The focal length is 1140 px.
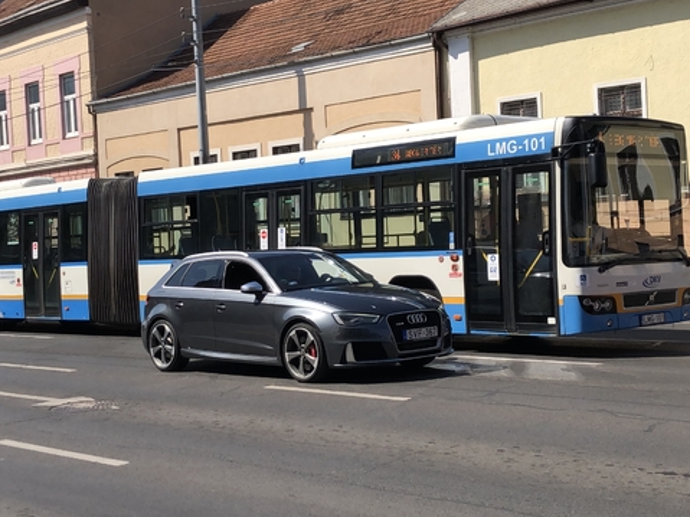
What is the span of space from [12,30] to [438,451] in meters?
36.8

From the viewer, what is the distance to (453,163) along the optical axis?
592 inches

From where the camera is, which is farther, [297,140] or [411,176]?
[297,140]

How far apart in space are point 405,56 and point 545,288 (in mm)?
14859

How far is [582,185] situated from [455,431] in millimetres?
5233

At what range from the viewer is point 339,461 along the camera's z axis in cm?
842

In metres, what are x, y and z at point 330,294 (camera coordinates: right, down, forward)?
(-0.16, 0.40, 12.66)

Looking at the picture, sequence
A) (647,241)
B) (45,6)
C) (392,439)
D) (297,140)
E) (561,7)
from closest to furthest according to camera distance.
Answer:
(392,439), (647,241), (561,7), (297,140), (45,6)

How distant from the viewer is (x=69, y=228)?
22131 mm

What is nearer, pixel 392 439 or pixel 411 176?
pixel 392 439

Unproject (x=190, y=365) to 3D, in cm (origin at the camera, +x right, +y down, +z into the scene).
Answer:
(-203, 141, 1498)

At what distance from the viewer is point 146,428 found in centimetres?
1030

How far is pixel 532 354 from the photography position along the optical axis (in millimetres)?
14686

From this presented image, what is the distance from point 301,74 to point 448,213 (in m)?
16.3

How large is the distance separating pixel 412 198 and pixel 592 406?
5.96 metres

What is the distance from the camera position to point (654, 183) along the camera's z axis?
14213 mm

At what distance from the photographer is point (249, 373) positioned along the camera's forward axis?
13743mm

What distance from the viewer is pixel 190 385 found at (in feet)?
42.7

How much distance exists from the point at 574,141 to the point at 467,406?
4.51m

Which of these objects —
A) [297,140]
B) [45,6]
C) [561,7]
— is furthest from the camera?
[45,6]

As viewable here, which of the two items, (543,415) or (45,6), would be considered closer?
(543,415)

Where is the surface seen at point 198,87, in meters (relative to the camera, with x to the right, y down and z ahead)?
(-3.52, -4.10, 27.11)

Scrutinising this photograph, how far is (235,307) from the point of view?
13314mm
